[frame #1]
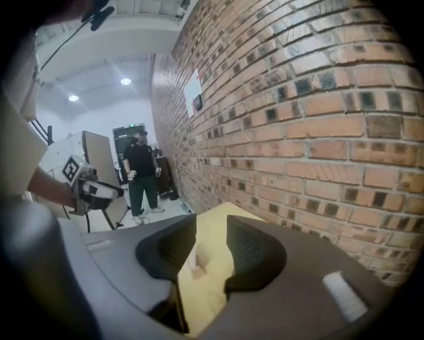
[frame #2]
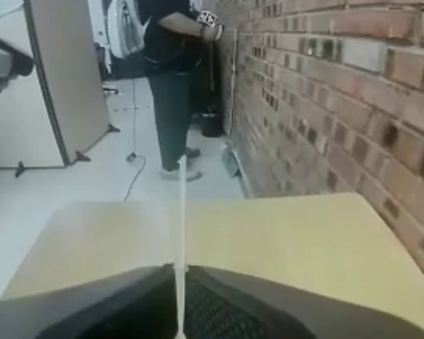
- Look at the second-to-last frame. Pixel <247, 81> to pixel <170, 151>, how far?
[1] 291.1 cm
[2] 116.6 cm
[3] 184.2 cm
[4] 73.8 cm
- 3
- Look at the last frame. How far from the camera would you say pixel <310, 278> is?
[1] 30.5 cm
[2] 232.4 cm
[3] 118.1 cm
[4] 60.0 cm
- 1
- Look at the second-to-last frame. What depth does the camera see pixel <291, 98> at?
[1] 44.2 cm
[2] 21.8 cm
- 2
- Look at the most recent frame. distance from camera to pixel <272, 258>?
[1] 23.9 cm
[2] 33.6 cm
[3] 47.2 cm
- 2
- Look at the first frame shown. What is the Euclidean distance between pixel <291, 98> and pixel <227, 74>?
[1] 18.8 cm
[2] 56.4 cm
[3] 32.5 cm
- 3
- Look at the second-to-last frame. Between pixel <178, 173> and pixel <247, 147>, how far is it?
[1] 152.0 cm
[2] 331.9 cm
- 1
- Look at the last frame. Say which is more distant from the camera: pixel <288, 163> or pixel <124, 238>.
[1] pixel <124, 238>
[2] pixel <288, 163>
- 2
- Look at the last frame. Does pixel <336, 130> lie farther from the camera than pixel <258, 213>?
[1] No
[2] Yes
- 2
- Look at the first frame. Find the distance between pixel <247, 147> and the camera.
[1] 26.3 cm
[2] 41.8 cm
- 2
